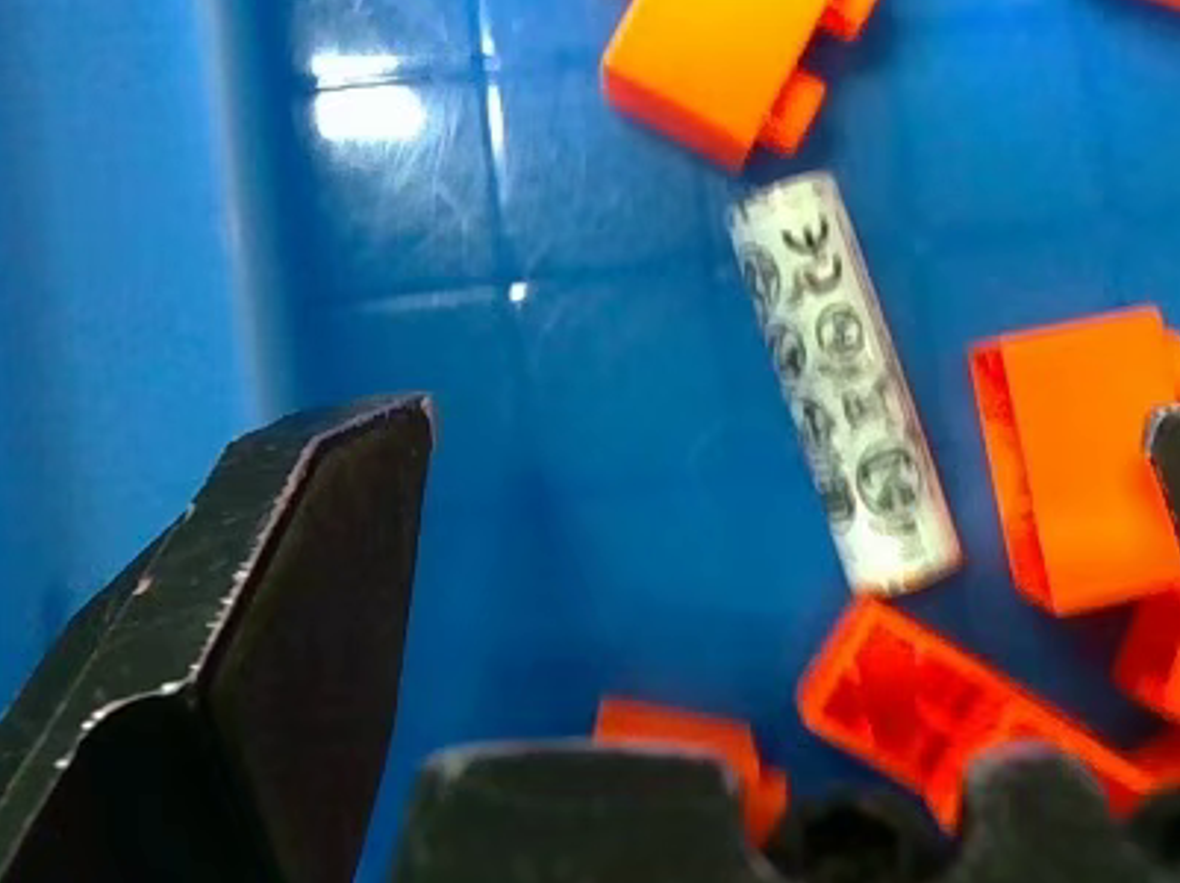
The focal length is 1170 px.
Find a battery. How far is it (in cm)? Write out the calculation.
Position in the image: (843, 384)
Edges: (775, 183), (913, 589)
Size in the image = √((913 − 775)² + (589 − 183)²) = 429 px
Real size ≈ 4.8 cm
Distance from the camera = focal length × real size ÷ size in the image = 1170 × 4.8 ÷ 429 = 13.1 cm
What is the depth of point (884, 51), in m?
0.139
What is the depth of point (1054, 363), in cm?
12.5
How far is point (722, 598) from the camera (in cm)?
13.7
